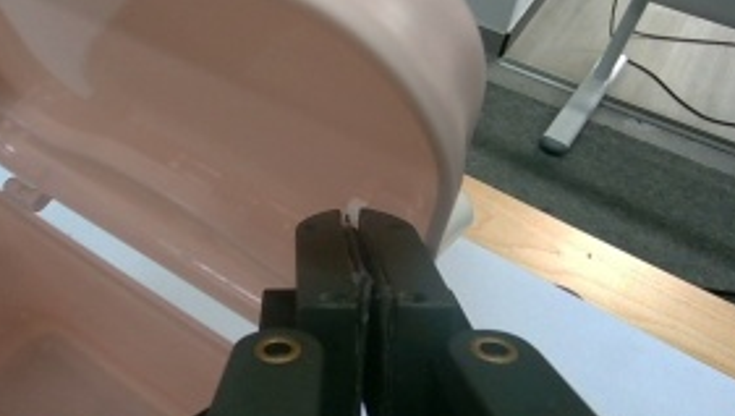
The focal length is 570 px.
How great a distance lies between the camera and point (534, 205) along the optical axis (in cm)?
133.7

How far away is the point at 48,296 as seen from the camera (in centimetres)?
29.3

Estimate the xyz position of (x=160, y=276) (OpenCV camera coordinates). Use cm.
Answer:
(-13.8, 4.5, 36.5)

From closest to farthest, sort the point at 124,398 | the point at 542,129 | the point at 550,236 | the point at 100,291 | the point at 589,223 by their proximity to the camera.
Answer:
1. the point at 100,291
2. the point at 124,398
3. the point at 550,236
4. the point at 589,223
5. the point at 542,129

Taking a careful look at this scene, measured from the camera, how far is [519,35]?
179.1 centimetres

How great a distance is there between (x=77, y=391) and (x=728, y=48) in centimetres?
208.3

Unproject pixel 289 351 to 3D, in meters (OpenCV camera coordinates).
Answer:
(-0.010, 0.018, 0.070)

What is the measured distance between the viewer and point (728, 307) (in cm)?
43.1

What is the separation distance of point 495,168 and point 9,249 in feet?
4.065

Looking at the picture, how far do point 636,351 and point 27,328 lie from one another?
37.4 cm

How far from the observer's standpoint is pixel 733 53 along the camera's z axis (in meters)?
1.845

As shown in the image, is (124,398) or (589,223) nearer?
(124,398)

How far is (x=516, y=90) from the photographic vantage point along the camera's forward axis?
161.6cm

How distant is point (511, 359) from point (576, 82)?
1724mm

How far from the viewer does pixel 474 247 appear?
415 mm

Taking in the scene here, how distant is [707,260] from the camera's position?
4.235 ft

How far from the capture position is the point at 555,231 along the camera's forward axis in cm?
46.1

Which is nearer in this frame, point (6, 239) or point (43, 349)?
point (6, 239)

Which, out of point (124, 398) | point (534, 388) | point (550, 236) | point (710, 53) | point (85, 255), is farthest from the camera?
point (710, 53)

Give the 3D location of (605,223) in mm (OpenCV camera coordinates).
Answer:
(521, 36, 1325)

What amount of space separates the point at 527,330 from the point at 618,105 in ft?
4.616

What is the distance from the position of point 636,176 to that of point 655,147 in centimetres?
13.1

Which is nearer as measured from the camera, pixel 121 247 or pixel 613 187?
pixel 121 247
